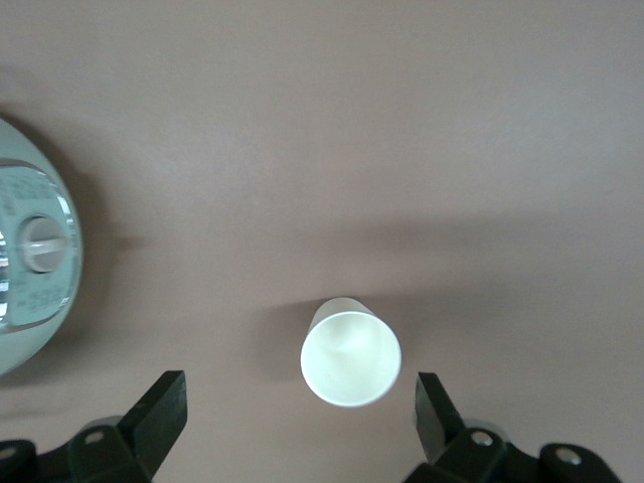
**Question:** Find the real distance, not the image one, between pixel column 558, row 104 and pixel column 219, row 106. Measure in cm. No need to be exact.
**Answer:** 31 cm

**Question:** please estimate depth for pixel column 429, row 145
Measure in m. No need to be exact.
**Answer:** 0.36 m

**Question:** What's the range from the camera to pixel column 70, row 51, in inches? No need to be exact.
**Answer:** 13 in

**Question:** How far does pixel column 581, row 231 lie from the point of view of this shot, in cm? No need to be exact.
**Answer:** 38 cm

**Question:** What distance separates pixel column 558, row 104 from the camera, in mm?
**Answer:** 363 mm

